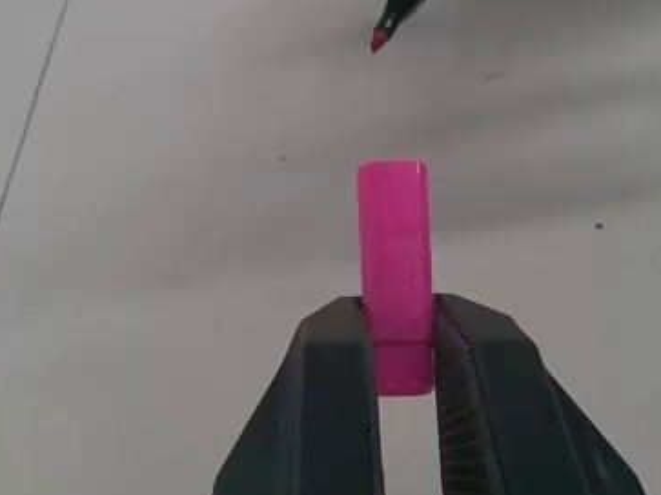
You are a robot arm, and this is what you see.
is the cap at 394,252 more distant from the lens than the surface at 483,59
no
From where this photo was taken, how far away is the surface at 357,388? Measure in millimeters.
72 mm
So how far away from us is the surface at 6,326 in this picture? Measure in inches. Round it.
10 in
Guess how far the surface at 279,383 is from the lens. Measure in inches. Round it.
3 in
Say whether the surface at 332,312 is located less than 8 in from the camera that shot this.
yes
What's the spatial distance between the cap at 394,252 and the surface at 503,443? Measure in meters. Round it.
0.04 m
